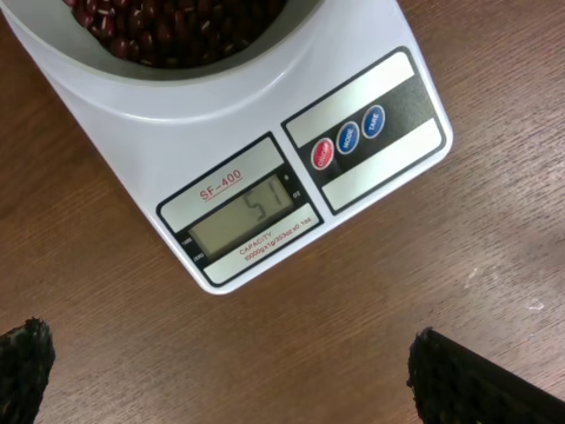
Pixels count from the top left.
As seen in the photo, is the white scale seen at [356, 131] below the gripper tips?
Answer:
No
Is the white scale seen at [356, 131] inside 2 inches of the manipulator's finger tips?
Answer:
No
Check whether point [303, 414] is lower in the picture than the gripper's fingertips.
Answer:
Yes
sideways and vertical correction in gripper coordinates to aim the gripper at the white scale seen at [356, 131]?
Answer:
Right: 2.3 inches, then up: 1.0 inches
